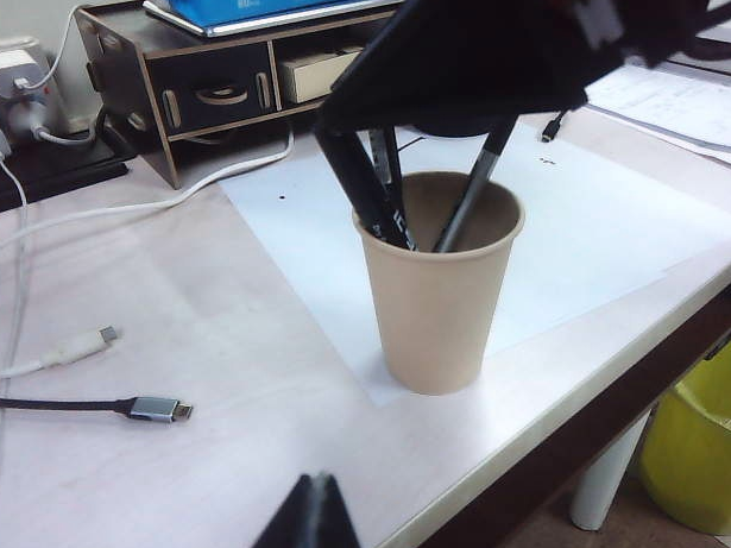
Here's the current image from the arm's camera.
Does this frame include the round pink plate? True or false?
False.
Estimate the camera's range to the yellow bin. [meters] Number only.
0.796
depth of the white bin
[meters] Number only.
Not visible.
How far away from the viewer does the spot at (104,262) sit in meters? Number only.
0.382
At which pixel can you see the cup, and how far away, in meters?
(440,298), 0.224 metres
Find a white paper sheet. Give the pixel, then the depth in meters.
(599,227), 0.388 metres
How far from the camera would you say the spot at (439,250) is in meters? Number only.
0.258
